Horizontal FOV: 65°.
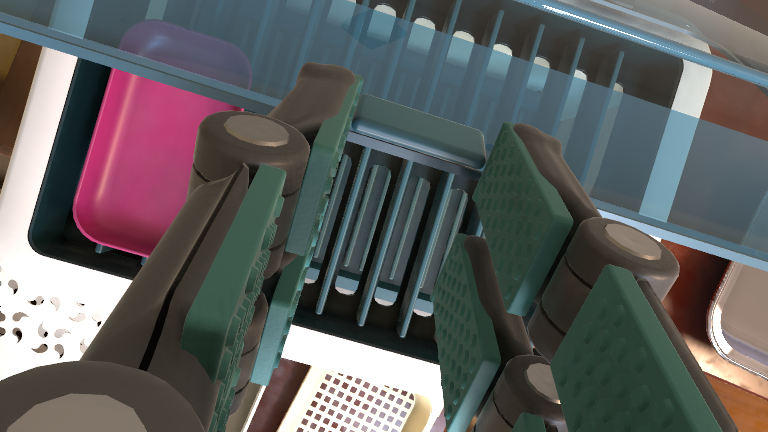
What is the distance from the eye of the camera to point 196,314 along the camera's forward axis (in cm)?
5.2

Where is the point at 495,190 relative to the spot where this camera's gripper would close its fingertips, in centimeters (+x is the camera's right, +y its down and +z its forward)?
(2.0, -0.9, -0.2)

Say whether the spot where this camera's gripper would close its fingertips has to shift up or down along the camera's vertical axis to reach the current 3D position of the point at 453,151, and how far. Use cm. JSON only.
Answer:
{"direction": "up", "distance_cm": 1.8}

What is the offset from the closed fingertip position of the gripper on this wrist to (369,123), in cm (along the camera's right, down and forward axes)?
(-0.6, -2.4, 0.6)

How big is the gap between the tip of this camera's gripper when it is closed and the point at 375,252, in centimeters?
26.6

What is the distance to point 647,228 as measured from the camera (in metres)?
0.153

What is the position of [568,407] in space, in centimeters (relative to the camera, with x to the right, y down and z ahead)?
(2.6, 2.7, 8.5)

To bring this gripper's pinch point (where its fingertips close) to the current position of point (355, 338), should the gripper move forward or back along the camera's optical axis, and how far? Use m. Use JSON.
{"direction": "forward", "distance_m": 0.241}

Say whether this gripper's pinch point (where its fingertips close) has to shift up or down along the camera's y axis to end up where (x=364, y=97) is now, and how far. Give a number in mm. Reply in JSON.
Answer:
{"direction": "up", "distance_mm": 31}

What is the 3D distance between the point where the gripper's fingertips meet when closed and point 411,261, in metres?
0.274

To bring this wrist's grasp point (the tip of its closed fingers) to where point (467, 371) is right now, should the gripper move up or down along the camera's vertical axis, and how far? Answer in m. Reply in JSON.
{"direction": "down", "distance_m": 0.026}

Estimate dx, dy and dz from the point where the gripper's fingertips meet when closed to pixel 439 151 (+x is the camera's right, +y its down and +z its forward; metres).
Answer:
(0.009, -0.018, 0.008)

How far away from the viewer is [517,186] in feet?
0.373

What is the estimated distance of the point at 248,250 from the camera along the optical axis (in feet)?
0.203

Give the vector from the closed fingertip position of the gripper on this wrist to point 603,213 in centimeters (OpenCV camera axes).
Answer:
(5.2, -0.4, 2.3)

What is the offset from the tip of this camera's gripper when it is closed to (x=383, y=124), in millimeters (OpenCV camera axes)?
(-3, -24, 6)

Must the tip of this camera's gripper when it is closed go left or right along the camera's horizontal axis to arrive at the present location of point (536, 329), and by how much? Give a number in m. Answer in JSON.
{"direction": "right", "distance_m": 0.022}

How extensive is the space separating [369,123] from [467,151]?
0.076 ft
